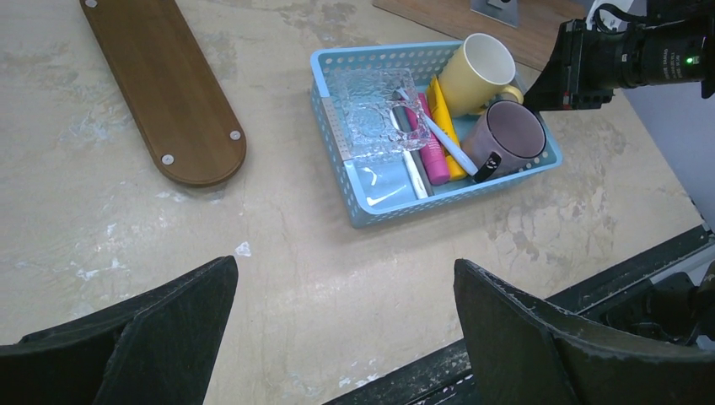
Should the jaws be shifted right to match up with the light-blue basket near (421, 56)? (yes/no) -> Yes.
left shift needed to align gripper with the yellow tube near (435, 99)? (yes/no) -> No.
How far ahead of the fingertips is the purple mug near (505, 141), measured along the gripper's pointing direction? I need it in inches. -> 11.9 in.
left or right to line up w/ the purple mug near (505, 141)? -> Right.
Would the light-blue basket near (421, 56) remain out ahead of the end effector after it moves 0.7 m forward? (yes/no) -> No.
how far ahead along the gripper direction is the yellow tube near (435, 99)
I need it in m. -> 0.373 m.
